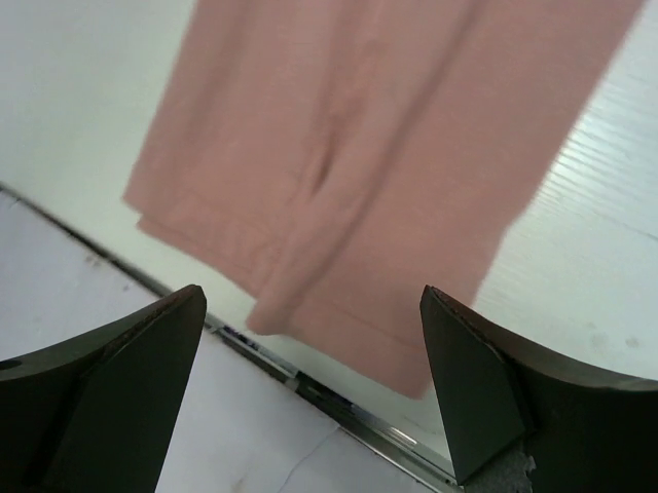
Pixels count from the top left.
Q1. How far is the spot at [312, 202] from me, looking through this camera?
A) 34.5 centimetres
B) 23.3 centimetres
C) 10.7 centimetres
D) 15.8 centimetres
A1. B) 23.3 centimetres

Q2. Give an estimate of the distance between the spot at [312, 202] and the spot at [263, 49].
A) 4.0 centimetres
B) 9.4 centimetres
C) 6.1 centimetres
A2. B) 9.4 centimetres

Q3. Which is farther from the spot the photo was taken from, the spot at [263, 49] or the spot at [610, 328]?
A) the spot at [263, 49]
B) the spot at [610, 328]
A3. A) the spot at [263, 49]

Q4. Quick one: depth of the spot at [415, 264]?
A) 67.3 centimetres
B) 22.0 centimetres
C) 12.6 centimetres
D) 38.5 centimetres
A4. B) 22.0 centimetres

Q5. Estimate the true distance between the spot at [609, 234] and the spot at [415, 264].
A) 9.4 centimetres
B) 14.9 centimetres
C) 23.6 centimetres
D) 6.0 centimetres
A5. A) 9.4 centimetres

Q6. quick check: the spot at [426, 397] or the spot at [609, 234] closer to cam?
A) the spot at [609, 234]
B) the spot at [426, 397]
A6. A) the spot at [609, 234]

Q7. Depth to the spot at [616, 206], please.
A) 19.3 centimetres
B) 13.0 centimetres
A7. A) 19.3 centimetres

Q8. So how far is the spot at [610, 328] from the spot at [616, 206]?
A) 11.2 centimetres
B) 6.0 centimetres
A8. B) 6.0 centimetres

